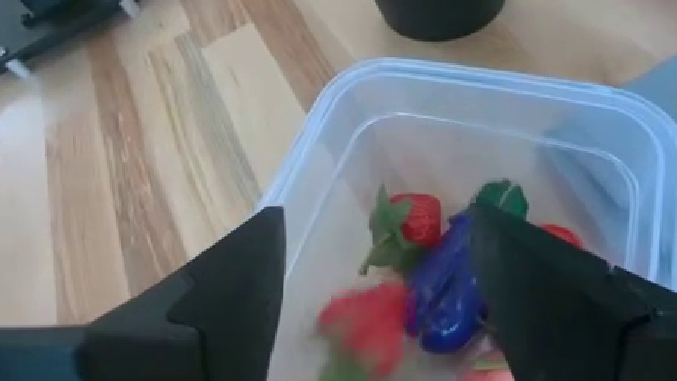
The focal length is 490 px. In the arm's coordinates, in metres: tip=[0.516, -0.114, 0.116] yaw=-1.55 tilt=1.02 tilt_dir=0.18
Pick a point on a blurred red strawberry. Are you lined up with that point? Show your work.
Blurred red strawberry: pixel (364, 316)
Where the gripper would land if it went straight down: (426, 336)
Gap right in the picture ≈ -0.023 m
Gap up in the picture ≈ 0.009 m
Picture right, in the arm's axes = (cos(yaw), sin(yaw)) = (cos(-1.55), sin(-1.55)) = (0.021, -1.000)
Picture up, in the arm's axes = (-sin(yaw), cos(yaw)) = (1.000, 0.021)
Move = gap right × picture right + gap up × picture up = -0.023 × (0.021, -1.000) + 0.009 × (1.000, 0.021) = (0.009, 0.023) m
Target = tip + move = (0.516, -0.114) + (0.009, 0.023) = (0.525, -0.091) m
Distance to move = √(0.009² + 0.023²) = 0.025 m
Lined up (within 0.02 m)? 0.025 ≥ 0.02, so no
